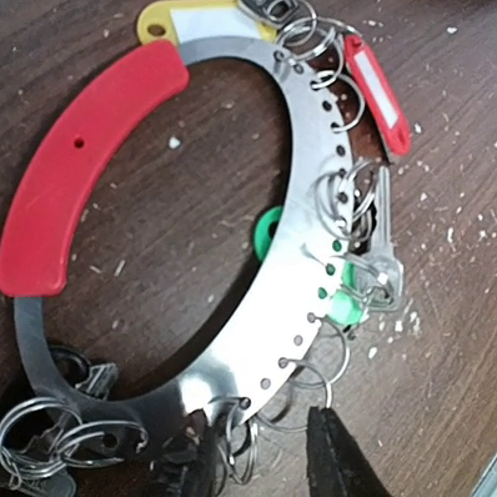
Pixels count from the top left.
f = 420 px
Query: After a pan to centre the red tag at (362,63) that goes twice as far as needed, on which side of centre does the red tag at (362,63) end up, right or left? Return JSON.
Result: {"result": "left"}
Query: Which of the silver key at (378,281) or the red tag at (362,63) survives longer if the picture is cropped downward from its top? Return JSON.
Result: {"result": "the silver key"}
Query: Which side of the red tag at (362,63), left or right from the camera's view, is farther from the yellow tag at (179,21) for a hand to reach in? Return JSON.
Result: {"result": "right"}
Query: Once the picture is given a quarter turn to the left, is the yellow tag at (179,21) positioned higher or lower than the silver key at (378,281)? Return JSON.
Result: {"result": "lower"}
